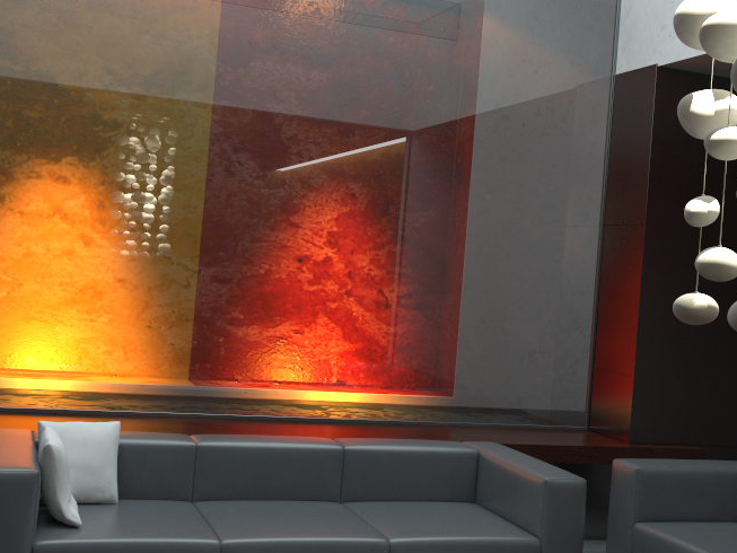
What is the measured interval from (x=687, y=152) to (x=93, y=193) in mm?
3734

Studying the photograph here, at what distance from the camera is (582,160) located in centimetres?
677

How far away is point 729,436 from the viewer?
21.9 ft

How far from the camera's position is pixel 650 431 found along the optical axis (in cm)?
645

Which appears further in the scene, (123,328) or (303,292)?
(303,292)

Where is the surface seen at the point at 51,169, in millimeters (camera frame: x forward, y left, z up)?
(5567, 1791, 601)

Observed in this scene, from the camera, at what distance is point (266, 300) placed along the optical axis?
6037mm

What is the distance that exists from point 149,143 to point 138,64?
1.51 ft

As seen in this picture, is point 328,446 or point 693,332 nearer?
point 328,446

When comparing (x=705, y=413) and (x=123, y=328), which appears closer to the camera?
(x=123, y=328)

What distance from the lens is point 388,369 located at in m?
6.33

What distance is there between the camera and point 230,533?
4297 mm

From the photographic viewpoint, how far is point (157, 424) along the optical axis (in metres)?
5.55

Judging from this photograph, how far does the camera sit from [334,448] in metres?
5.07

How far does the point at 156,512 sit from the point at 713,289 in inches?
155

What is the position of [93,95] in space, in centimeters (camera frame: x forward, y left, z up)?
(563, 158, 104)

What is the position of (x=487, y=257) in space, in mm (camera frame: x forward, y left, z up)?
(6548, -769, 123)

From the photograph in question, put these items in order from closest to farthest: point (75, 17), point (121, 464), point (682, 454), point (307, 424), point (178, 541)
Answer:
point (178, 541) → point (121, 464) → point (75, 17) → point (307, 424) → point (682, 454)

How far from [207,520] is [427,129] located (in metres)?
2.97

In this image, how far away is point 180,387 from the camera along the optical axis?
587 centimetres

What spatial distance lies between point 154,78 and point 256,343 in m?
1.68

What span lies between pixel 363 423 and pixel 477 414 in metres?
0.79

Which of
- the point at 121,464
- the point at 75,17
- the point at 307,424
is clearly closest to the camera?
the point at 121,464
